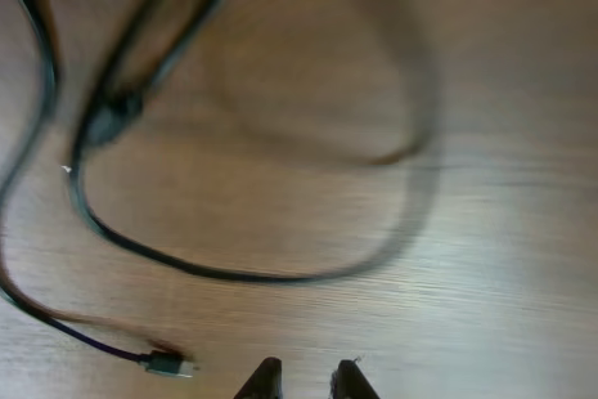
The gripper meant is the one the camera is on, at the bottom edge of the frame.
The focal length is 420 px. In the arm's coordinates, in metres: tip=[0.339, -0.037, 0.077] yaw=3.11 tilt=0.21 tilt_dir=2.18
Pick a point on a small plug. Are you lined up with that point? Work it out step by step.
Small plug: pixel (166, 364)
Going straight down, the gripper lands at: (287, 185)
Gap right in the image: about -0.067 m
Gap up in the image: about -0.104 m
Image right, in the arm's axes = (cos(yaw), sin(yaw)) = (cos(3.11), sin(3.11)) = (-1.000, 0.032)
Image up, in the arm's axes = (-sin(yaw), cos(yaw)) = (-0.032, -1.000)
Move = gap right * image right + gap up * image up = -0.067 * (-1.000, 0.032) + (-0.104) * (-0.032, -1.000) = (0.070, 0.102) m
Goal = tip + move = (0.339, -0.037) + (0.070, 0.102) = (0.409, 0.065) m
Length of the move = sqrt(0.070^2 + 0.102^2) = 0.124 m
Lined up (within 0.02 m)? 0.124 >= 0.02, so no
